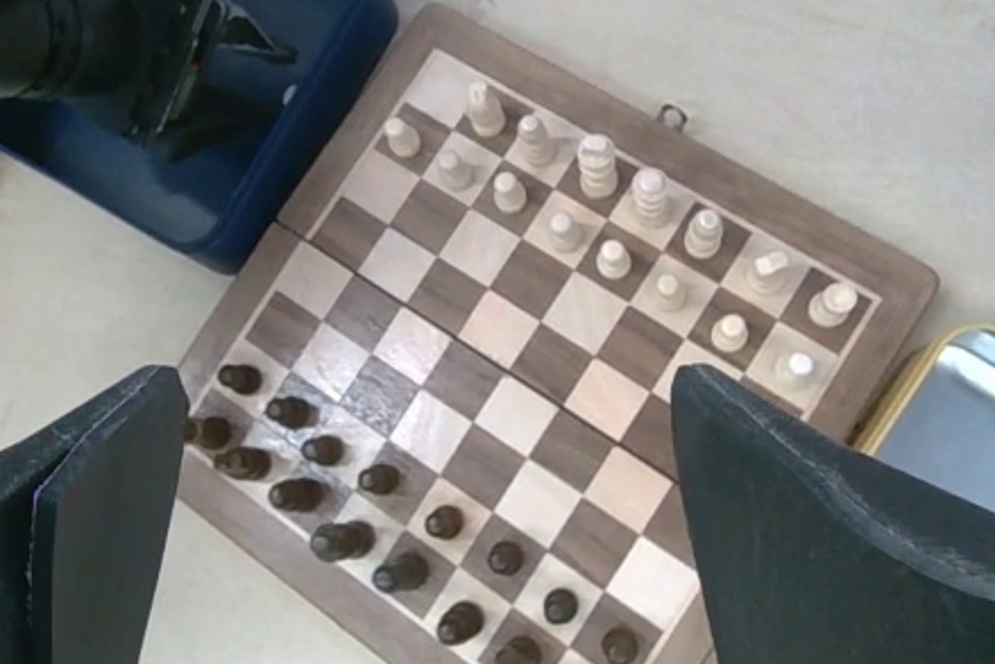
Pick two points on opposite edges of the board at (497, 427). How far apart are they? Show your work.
Real size ≈ 28.7 cm
Edges: (361, 640), (685, 136)
Size in pixels = √((685 − 361)² + (640 − 136)²) = 599 px
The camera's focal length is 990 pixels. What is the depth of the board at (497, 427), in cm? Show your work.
Distance = focal length × real size / size in pixels = 990 × 28.7 / 599 = 47.4 cm
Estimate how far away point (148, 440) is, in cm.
13.0
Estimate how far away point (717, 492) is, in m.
0.126
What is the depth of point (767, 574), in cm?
10.6
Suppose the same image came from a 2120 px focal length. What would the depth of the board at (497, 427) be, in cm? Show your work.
Distance = focal length × real size / size in pixels = 2120 × 28.7 / 599 = 101.6 cm
